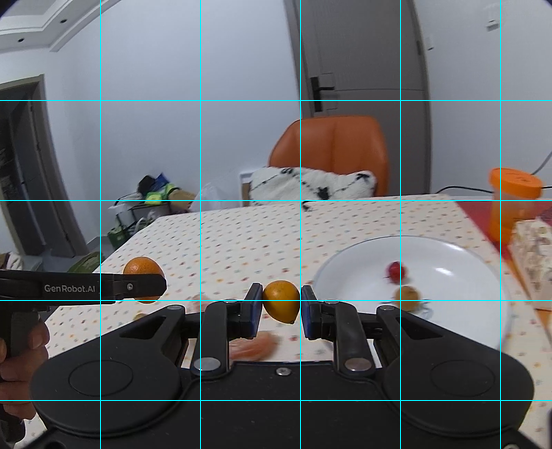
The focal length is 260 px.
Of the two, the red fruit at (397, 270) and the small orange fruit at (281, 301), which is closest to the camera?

the small orange fruit

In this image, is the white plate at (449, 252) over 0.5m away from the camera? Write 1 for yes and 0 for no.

0

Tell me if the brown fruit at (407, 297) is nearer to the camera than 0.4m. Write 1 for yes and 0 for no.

1

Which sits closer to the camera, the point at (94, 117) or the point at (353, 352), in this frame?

the point at (353, 352)

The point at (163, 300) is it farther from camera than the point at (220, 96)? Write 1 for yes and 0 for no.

0

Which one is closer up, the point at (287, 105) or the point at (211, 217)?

the point at (211, 217)

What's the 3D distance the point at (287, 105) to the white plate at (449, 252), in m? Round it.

about 1.55m

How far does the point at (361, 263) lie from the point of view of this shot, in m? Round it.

about 0.30m

